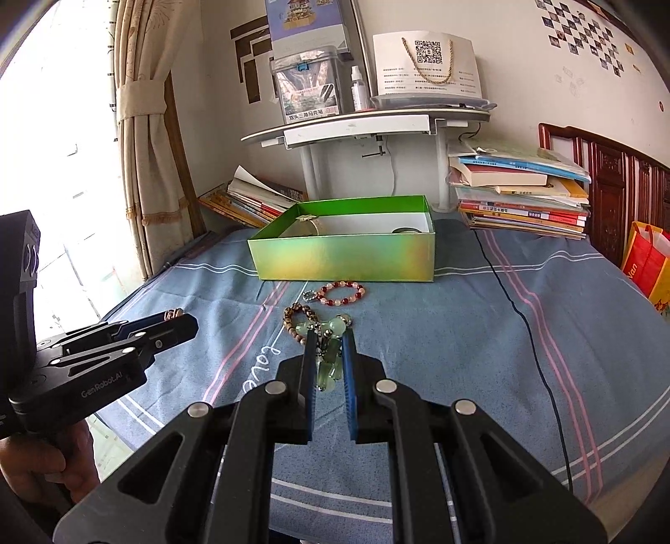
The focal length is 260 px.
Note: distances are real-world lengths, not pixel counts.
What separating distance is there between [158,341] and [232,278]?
317 millimetres

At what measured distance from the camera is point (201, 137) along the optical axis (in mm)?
623

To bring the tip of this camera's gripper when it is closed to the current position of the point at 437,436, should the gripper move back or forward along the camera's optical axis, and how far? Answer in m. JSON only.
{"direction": "back", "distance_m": 0.071}

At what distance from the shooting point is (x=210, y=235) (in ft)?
2.173

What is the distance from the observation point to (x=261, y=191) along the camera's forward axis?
24.01 inches

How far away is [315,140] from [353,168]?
30.1 cm

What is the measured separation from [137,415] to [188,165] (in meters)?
0.630

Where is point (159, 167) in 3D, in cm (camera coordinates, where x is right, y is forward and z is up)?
(-39.8, 46.4, 24.2)

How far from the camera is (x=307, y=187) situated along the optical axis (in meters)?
0.671

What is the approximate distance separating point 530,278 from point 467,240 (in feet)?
0.495

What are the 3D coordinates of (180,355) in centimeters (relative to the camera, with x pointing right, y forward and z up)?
(-19.6, 28.3, -10.8)

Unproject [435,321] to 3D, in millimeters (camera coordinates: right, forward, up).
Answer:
(119, 276, -57)

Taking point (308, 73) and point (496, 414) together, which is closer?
point (496, 414)

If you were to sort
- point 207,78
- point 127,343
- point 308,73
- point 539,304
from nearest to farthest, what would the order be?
point 127,343
point 539,304
point 308,73
point 207,78

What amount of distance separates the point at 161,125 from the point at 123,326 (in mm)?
546

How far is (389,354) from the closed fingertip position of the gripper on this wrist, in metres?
0.139

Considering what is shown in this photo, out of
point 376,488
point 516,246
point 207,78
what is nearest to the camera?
point 376,488

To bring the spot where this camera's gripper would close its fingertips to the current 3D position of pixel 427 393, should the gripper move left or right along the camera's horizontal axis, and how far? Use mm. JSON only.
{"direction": "right", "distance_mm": 83}

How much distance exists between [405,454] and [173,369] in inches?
12.28

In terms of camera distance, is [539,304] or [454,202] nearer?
[539,304]

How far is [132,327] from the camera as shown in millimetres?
145

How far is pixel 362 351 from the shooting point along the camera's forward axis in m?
0.257

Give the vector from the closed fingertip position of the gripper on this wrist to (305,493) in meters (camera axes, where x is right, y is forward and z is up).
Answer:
(-0.020, 0.006, -0.124)

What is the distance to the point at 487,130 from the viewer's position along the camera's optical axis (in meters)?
0.522

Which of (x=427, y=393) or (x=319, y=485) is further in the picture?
(x=427, y=393)

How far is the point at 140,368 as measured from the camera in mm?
96

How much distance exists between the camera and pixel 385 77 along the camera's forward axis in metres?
0.443
